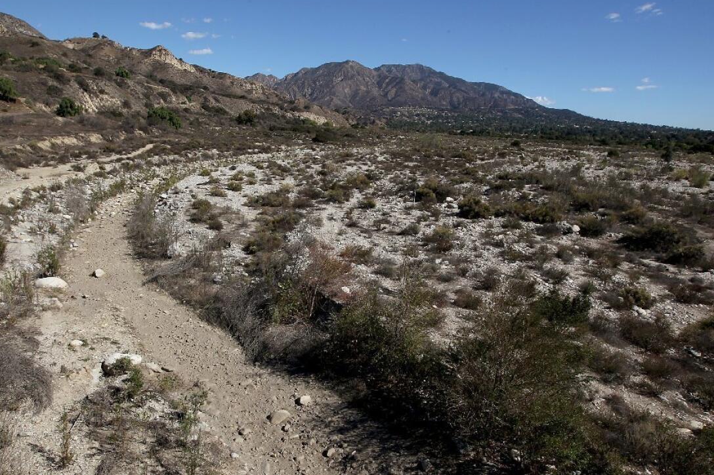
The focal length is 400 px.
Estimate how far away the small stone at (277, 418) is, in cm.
615.6
